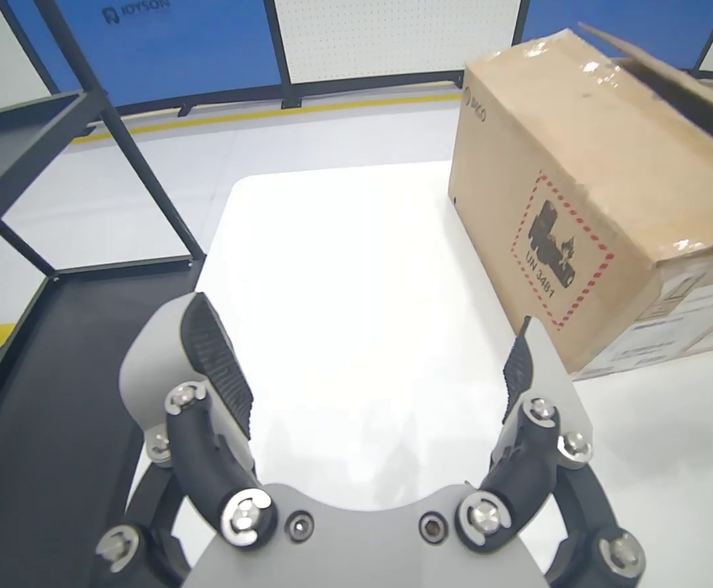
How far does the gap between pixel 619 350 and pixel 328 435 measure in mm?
245

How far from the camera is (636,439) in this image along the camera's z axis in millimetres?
240

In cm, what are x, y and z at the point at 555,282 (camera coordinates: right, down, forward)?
(15.5, -0.9, 24.1)

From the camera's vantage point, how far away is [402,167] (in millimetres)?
509

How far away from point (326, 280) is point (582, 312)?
254mm

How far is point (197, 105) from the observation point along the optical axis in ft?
7.008

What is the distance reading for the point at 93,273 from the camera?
2.321ft

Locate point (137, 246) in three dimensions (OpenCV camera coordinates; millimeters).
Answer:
(-937, -204, 1359)

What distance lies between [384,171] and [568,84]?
282mm

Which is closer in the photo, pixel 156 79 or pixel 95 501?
pixel 95 501

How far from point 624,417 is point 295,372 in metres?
0.296

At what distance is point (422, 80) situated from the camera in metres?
2.130

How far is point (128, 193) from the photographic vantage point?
5.344 feet

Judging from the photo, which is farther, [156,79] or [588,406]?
[156,79]

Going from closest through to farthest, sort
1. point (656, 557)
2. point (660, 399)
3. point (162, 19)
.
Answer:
point (656, 557)
point (660, 399)
point (162, 19)

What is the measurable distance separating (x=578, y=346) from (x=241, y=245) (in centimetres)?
39.1

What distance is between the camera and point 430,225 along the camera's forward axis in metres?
0.423

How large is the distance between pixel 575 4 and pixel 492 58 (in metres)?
2.444

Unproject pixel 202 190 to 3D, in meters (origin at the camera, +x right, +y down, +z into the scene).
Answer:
(-0.767, -0.516, 1.597)

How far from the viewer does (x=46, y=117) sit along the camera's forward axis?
425mm

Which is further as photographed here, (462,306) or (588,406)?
(462,306)

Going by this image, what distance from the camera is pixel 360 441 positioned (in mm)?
262

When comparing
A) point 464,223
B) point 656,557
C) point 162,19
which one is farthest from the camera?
point 162,19
